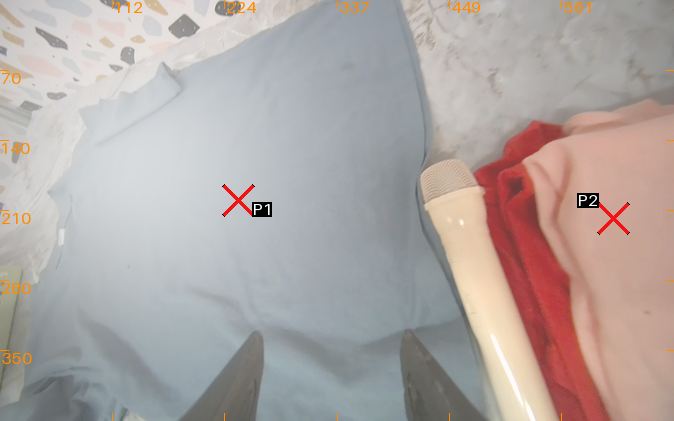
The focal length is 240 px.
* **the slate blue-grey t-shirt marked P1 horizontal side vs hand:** left
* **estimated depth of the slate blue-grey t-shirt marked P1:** 30.9 cm
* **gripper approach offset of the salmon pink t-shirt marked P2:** 6.1 cm
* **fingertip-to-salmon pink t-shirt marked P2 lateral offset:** 17.1 cm right
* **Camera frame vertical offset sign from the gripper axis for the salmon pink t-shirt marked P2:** up
